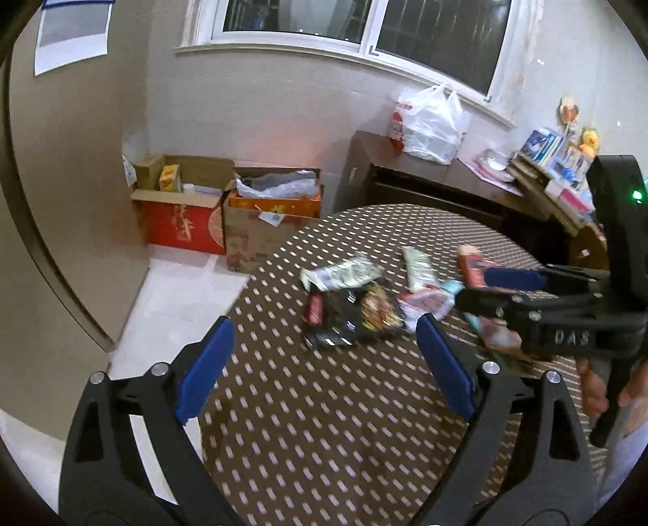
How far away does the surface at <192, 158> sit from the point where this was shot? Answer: 100.2 cm.
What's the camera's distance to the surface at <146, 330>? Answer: 75.6 cm.
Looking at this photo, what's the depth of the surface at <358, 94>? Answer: 87.4 cm.
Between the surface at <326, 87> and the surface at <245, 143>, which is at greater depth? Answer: The surface at <245, 143>.
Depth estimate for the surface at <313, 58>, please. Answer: 76.9 cm.
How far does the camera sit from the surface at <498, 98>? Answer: 86.5 cm.
